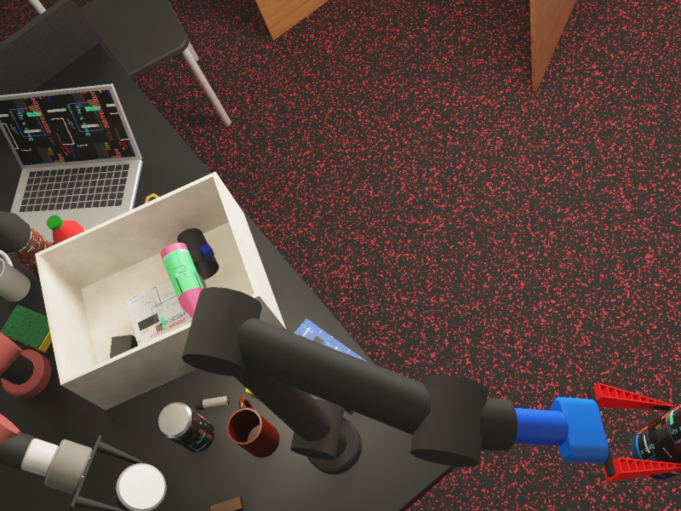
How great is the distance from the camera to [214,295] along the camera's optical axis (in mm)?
939

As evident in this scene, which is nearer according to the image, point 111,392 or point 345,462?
point 345,462

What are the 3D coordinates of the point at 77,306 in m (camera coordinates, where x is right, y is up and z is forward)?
(-0.555, -0.107, 1.689)

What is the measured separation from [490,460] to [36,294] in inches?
52.19

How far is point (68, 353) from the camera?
1543mm

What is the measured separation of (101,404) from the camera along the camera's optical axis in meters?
1.587

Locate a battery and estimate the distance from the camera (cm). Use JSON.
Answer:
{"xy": [212, 403], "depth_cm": 154.8}

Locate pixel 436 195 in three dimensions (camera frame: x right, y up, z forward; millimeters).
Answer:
(327, 205, 2735)

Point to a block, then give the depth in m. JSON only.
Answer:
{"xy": [229, 505], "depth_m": 1.451}

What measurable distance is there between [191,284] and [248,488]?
0.400m

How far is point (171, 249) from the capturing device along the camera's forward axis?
1.580m

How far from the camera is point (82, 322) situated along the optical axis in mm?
1682

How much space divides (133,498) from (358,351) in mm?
486

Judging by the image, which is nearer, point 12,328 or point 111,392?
point 111,392

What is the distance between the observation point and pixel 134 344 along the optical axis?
1.630 meters

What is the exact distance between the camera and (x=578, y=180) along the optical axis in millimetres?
2637

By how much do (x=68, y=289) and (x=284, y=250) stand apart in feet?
3.797

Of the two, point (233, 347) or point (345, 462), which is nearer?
point (233, 347)

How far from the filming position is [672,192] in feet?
8.346
